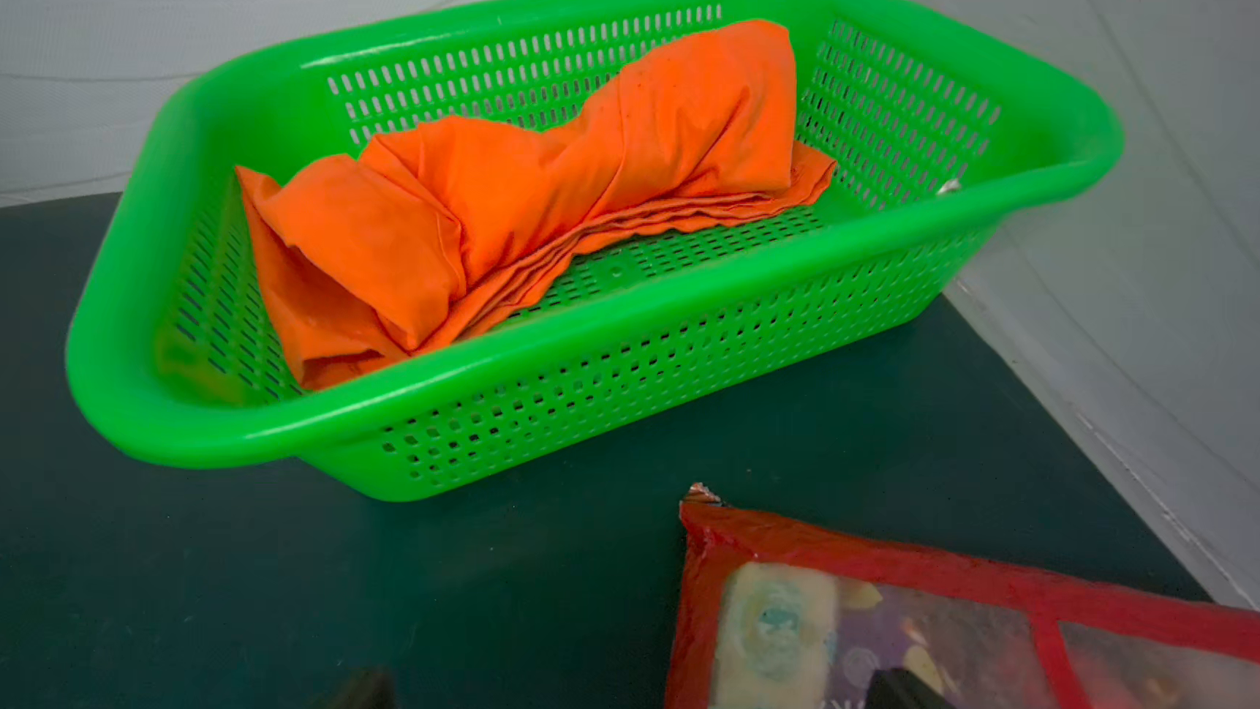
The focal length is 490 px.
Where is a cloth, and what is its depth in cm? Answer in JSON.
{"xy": [408, 241], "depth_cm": 23.1}
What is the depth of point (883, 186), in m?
0.30
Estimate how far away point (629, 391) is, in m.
0.21
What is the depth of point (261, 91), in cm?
25.8
